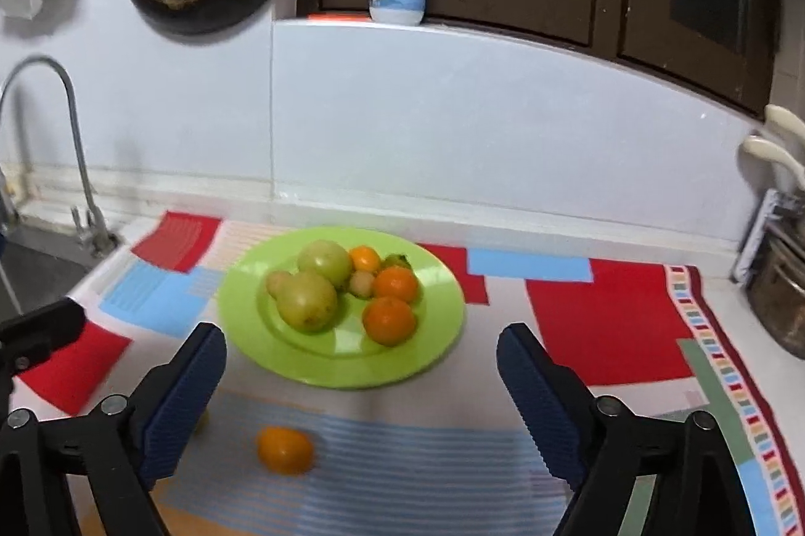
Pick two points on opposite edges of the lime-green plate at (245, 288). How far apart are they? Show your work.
Physical span ≈ 21.6 cm
Edges: (217, 308), (465, 308)
Apparent span = 465 - 217 = 248 px
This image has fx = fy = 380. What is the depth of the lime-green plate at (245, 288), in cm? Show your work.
Depth = focal length * physical span / apparent span = 380 * 21.6 / 248 = 33.1 cm
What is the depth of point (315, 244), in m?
0.347
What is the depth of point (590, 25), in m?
0.368
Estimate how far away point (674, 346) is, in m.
0.286
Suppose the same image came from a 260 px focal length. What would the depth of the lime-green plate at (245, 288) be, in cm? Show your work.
Depth = focal length * physical span / apparent span = 260 * 21.6 / 248 = 22.6 cm
